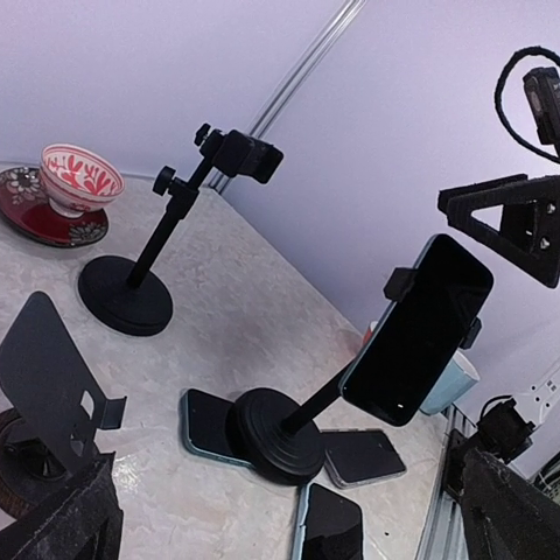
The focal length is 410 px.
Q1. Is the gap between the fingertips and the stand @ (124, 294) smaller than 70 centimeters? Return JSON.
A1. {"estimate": true}

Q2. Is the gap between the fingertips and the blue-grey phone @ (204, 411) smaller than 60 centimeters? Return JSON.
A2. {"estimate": true}

